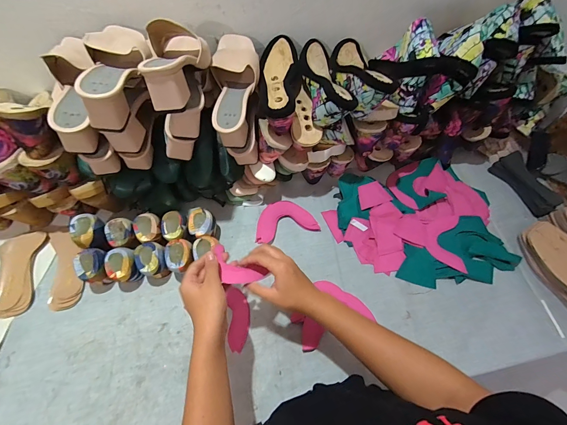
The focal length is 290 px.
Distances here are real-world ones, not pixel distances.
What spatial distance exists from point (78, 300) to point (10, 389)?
158 mm

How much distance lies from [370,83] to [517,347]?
546 millimetres

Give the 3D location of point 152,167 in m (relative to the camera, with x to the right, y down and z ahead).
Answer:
(-0.255, -0.088, 0.568)

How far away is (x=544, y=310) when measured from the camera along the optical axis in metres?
0.567

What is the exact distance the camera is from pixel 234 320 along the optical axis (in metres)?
0.550

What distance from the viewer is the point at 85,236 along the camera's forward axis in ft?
1.731

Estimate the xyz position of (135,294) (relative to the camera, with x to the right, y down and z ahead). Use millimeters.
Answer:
(-291, 161, 573)

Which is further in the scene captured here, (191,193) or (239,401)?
(191,193)

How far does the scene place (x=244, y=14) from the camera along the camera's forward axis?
55.7cm

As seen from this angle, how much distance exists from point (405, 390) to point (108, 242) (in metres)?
0.549

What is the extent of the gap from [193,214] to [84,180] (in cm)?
21.9

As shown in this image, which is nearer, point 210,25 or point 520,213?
point 210,25

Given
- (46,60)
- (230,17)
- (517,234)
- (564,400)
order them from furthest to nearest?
(564,400)
(517,234)
(230,17)
(46,60)

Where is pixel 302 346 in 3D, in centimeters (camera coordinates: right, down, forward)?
(3.5, 24.5, 53.1)

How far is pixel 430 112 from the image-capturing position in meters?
0.604

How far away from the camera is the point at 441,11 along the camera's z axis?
2.065 ft

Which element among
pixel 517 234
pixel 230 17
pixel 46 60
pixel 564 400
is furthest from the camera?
pixel 564 400

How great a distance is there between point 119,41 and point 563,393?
1294mm

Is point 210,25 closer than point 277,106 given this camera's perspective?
No

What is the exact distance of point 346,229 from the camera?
638mm

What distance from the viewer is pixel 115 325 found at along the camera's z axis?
53.9 centimetres

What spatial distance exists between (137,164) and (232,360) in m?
0.398

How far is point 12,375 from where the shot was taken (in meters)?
0.494
